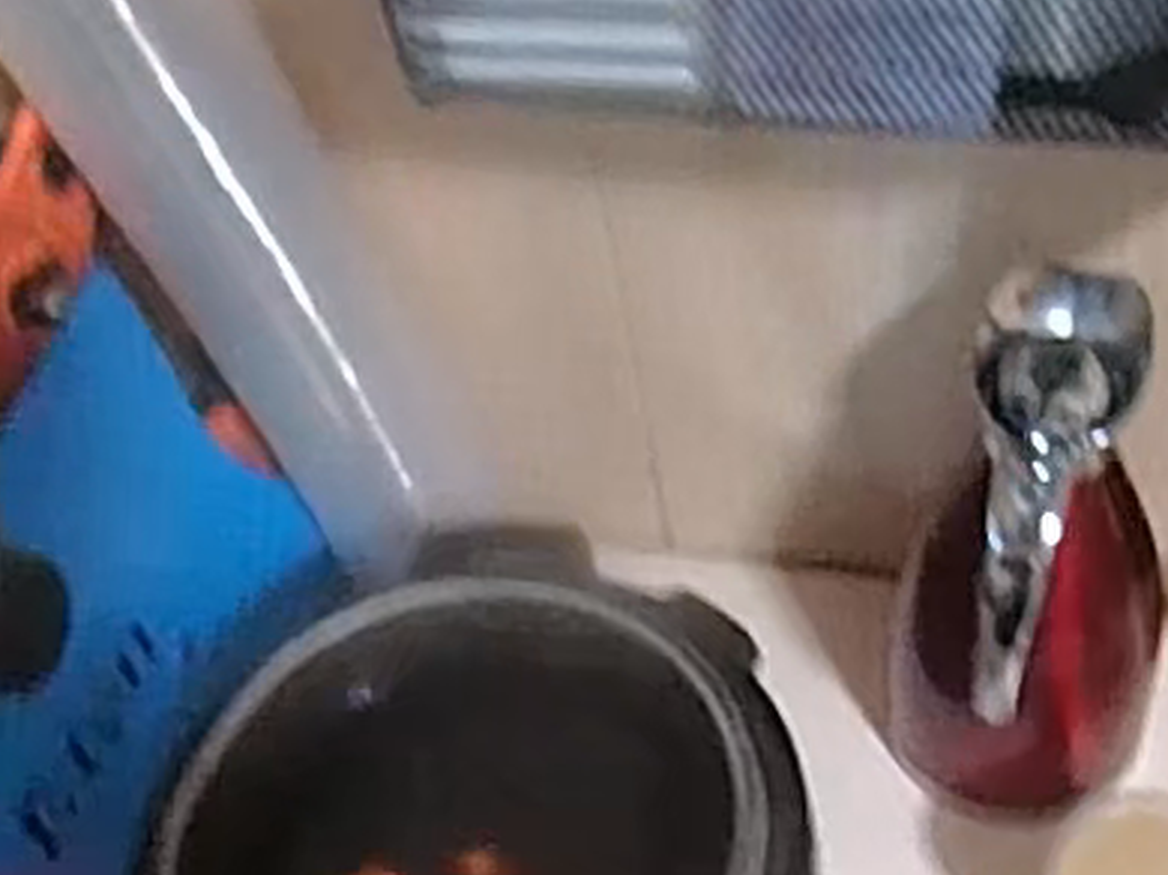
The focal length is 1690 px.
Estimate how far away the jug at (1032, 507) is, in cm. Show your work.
Edge pixels: (1084, 267), (1001, 815)
True span ~ 25.9 cm
Apparent span = sqrt((1084 - 1001)**2 + (815 - 267)**2) = 554 px
Distance = focal length * true span / apparent span = 1690 * 25.9 / 554 = 79.0 cm
